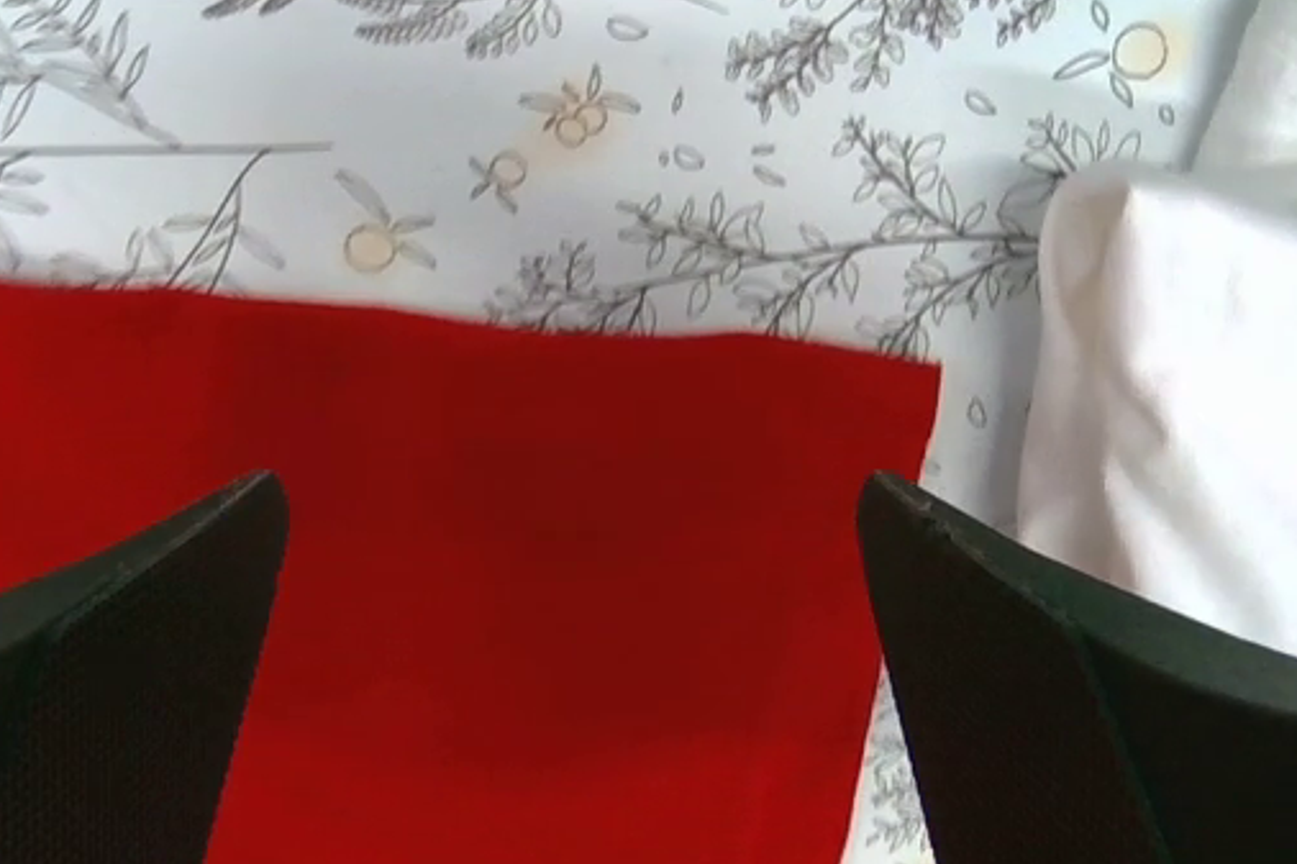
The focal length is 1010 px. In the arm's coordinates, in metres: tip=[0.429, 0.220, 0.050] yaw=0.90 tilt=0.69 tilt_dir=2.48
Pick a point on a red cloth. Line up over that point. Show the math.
Red cloth: at (557, 721)
Where the gripper would land: (572, 438)
Gap right in the picture ≈ -0.003 m
Gap up in the picture ≈ -0.056 m
Picture right, in the arm's axes = (cos(yaw), sin(yaw)) = (cos(0.90), sin(0.90)) = (0.622, 0.783)
Picture up, in the arm's axes = (-sin(yaw), cos(yaw)) = (-0.783, 0.622)
Move = gap right * picture right + gap up * picture up = -0.003 * (0.622, 0.783) + (-0.056) * (-0.783, 0.622) = (0.042, -0.037) m
Goal = tip + move = (0.429, 0.220) + (0.042, -0.037) = (0.471, 0.183) m
Distance to move = sqrt(0.042^2 + (-0.037)^2) = 0.056 m
Lined up before the move (within 0.02 m)? 0.056 >= 0.02, so no
